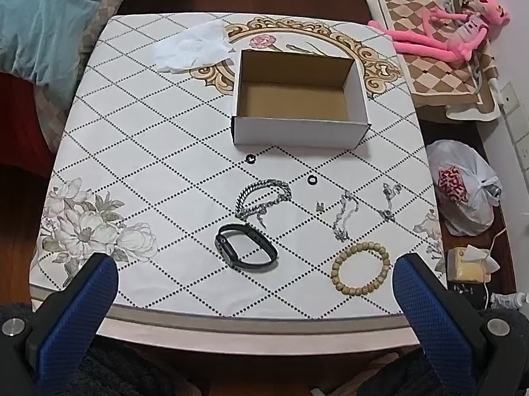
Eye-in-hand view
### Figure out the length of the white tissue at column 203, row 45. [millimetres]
around 130 mm

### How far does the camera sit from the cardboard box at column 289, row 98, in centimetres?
Approximately 51.1 cm.

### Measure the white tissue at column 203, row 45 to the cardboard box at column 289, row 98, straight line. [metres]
About 0.174 m, straight-line.

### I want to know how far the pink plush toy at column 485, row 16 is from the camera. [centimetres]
Looks like 77.1 cm.

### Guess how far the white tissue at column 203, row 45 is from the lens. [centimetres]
That's 54.7 cm.

